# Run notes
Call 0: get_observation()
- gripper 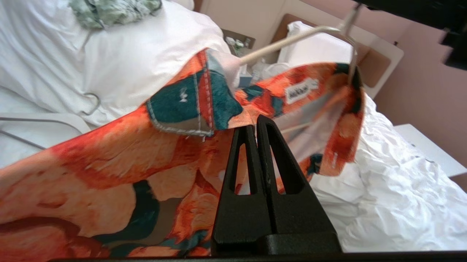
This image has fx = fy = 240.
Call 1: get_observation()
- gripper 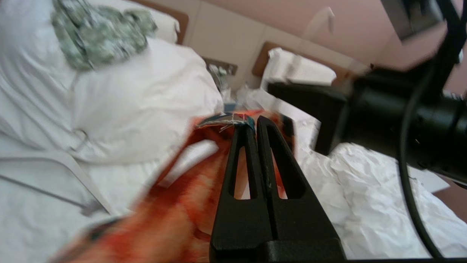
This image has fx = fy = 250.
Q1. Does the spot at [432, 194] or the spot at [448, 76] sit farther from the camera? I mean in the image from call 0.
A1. the spot at [448, 76]

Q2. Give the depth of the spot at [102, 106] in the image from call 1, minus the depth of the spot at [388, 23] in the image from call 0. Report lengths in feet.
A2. -4.6 feet

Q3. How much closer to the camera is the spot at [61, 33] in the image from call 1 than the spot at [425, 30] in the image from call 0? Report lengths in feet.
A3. 4.5 feet

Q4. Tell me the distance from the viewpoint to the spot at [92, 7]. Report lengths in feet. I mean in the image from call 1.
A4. 3.0 feet

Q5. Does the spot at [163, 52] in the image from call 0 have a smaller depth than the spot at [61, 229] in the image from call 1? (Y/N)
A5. N

